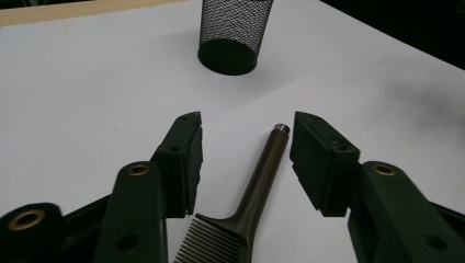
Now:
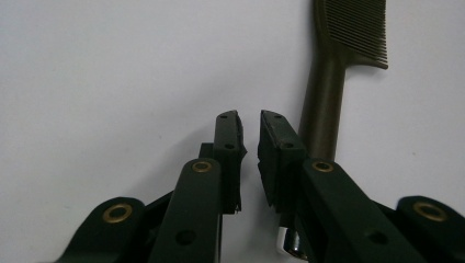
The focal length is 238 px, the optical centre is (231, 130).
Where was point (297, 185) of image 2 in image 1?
on the gripper
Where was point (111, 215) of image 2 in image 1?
on the gripper
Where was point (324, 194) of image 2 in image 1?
on the gripper
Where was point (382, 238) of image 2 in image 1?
on the gripper
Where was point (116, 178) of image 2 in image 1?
out of view
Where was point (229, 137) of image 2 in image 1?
on the gripper
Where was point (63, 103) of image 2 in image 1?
out of view
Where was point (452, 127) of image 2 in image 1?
out of view
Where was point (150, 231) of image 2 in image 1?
on the gripper
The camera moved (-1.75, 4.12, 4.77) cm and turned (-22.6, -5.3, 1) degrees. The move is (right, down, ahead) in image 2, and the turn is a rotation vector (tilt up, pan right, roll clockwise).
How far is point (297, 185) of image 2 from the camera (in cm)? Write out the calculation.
Match in image 1: it moves with the camera, so can't triangulate
Depth by eye ~ 7.9 cm
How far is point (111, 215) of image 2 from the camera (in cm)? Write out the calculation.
Match in image 1: it moves with the camera, so can't triangulate
Depth by eye ~ 5.8 cm
